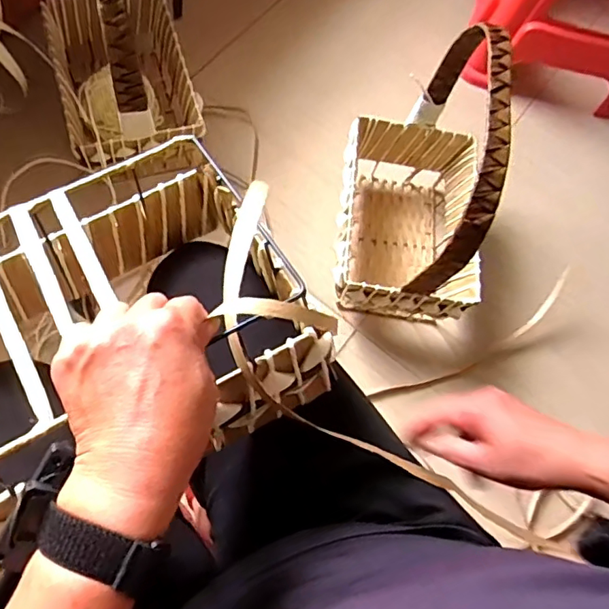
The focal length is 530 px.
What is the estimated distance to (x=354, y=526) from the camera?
1.417 ft

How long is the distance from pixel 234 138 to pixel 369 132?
0.904 ft

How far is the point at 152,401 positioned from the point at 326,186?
34.42 inches

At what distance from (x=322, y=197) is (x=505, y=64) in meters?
0.424

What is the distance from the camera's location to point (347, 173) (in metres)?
0.965

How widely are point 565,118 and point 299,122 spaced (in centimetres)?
67.6

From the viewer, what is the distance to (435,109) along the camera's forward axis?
3.195 feet

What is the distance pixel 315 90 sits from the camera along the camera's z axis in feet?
3.964

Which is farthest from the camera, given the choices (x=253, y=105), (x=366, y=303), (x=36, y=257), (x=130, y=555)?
(x=253, y=105)

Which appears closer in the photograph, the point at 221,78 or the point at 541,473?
the point at 541,473

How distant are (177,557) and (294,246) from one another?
27.06 inches

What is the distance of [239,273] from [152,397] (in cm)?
13.6

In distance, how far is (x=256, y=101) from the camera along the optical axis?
1191mm

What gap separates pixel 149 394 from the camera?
257 millimetres

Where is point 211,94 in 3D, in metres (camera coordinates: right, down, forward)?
(-0.213, -0.469, 1.184)

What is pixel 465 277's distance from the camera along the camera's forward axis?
93.7cm

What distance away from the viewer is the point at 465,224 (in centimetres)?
68.8

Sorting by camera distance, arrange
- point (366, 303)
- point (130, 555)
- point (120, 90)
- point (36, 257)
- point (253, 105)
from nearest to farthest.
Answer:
point (130, 555), point (36, 257), point (120, 90), point (366, 303), point (253, 105)

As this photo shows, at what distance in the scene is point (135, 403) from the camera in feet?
0.839

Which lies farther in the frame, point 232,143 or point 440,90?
point 232,143

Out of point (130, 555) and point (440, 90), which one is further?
point (440, 90)

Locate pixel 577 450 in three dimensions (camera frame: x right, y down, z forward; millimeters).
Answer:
(198, 108, 408)

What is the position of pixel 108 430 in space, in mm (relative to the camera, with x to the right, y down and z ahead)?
(-97, 62, 253)
